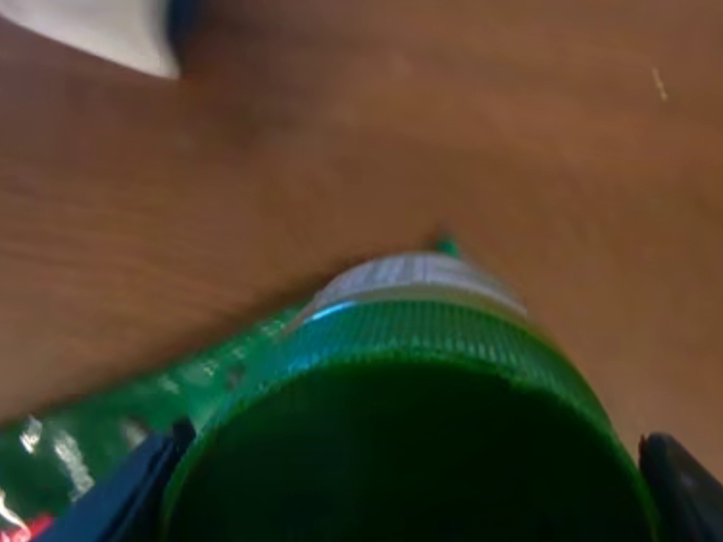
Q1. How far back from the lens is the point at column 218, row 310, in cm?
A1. Somewhere near 29.8 centimeters.

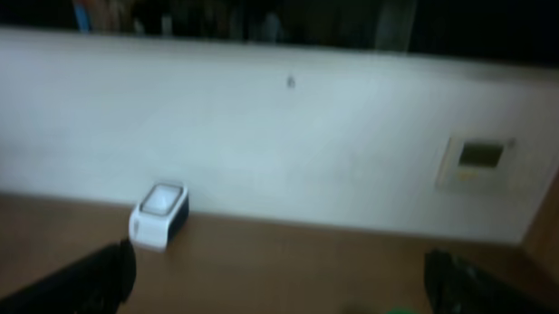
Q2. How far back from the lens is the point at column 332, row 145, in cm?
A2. Somewhere near 63.7 centimeters.

